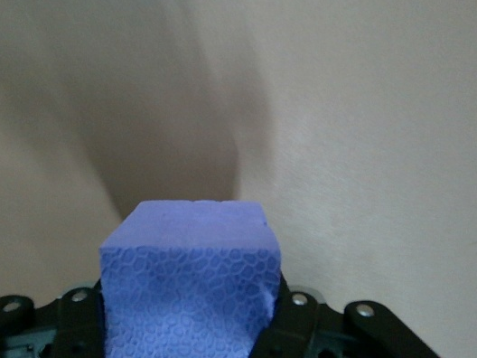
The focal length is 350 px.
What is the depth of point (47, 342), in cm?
10.3
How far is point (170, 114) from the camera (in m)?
0.188
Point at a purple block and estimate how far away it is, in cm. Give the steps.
Pixel: (191, 268)
Endpoints: (101, 279), (279, 279)
Size in pixels = 279 − 101 = 178 px
Real size ≈ 5.7 cm
Depth = focal length × real size / size in pixels = 350 × 5.7 / 178 = 11.2 cm
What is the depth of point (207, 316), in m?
0.112
